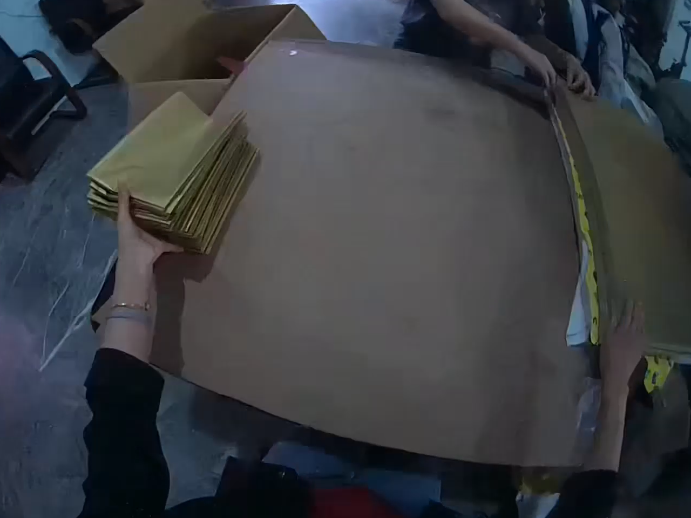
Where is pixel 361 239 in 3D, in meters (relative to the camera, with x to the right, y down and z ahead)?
(0.026, -0.029, 0.515)

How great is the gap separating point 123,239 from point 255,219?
0.219 m

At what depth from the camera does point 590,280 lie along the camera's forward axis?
484 millimetres

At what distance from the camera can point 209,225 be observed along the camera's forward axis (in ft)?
1.683

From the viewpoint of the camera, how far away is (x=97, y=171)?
15.53 inches

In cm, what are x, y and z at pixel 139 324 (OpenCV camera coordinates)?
(-25.2, 8.5, 34.8)

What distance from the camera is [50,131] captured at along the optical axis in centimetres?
146.7

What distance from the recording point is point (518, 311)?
501 mm

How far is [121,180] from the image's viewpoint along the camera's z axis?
396mm

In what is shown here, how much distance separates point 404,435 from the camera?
414mm

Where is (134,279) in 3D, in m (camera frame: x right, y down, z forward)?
(-0.267, 0.028, 0.361)

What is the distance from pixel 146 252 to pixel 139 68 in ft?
2.894

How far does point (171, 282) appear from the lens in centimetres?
49.1

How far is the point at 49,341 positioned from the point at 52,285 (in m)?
0.289

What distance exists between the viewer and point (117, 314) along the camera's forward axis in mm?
332
